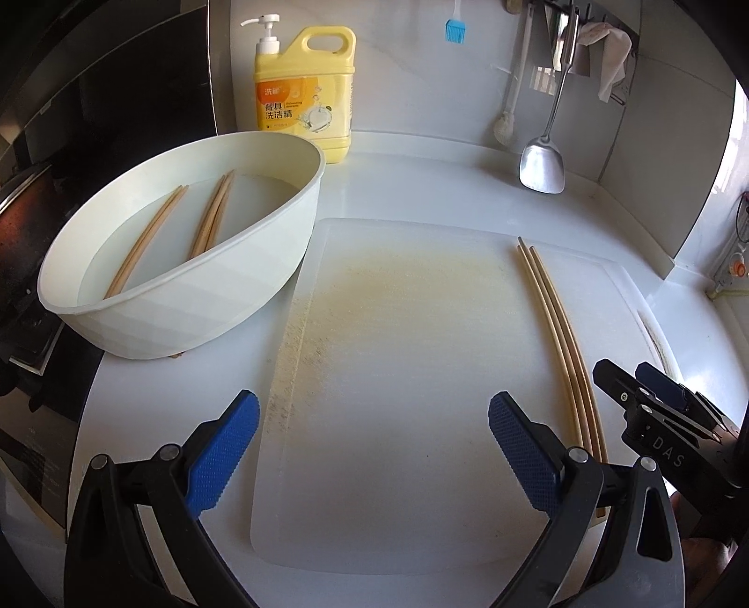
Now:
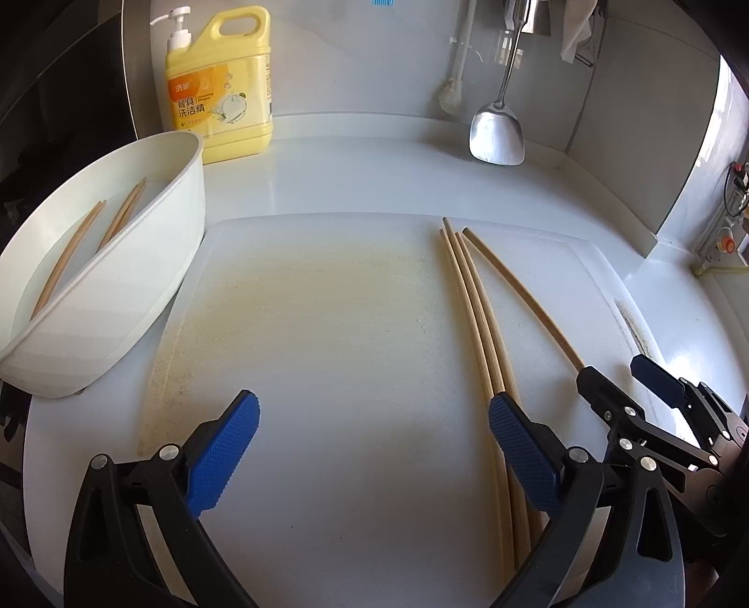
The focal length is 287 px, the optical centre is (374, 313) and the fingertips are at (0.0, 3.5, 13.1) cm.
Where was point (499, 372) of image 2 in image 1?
[573, 370]
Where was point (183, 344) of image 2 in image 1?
[315, 314]
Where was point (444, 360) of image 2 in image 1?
[530, 359]
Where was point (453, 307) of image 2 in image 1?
[534, 313]
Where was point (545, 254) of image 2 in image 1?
[586, 272]
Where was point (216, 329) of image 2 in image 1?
[348, 304]
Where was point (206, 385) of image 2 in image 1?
[346, 347]
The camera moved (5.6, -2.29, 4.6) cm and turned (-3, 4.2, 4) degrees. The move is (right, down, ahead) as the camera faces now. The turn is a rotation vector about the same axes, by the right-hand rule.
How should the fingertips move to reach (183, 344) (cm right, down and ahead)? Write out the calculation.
In image 1: (315, 314)
Lens distortion: too large to triangulate
Depth ≈ 13.6 cm
Right of the camera ≈ -10.8 cm
Down from the camera ≈ 1.8 cm
From the fingertips = (right, down, depth) − fingertips = (-10.8, 1.8, 13.6) − (0.0, 3.5, 13.1) = (-10.8, -1.7, 0.5) cm
Would closing now pinch that exact spot? no
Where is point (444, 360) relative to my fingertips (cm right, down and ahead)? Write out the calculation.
In image 1: (530, 359)
Lens distortion: too large to triangulate
Depth ≈ 14.5 cm
Right of the camera ≈ 3.7 cm
Down from the camera ≈ 2.5 cm
From the fingertips = (right, down, depth) − fingertips = (3.7, 2.5, 14.5) − (0.0, 3.5, 13.1) = (3.7, -1.0, 1.4) cm
Would closing now pinch that exact spot? no
